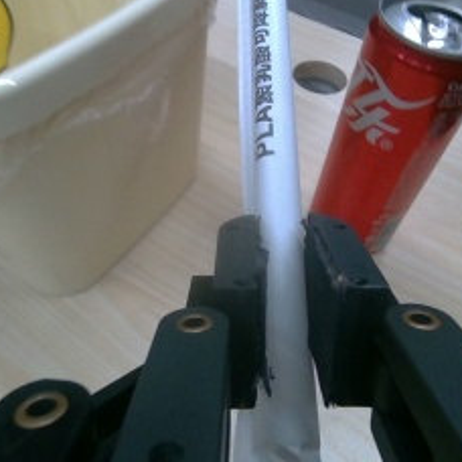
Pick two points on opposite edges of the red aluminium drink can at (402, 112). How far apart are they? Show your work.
Real size ≈ 5.2 cm
Opposite edges: (351, 81), (448, 140)
Size in the image = √((448 - 351)² + (140 - 81)²) = 114 px
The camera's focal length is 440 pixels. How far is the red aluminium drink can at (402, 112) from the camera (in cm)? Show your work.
Distance = focal length · real size / size in the image = 440 · 5.2 / 114 = 20.1 cm
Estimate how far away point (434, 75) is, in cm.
17.4
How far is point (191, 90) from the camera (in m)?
0.238
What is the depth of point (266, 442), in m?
0.086
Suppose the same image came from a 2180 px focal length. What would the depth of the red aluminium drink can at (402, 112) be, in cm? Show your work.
Distance = focal length · real size / size in the image = 2180 · 5.2 / 114 = 99.4 cm
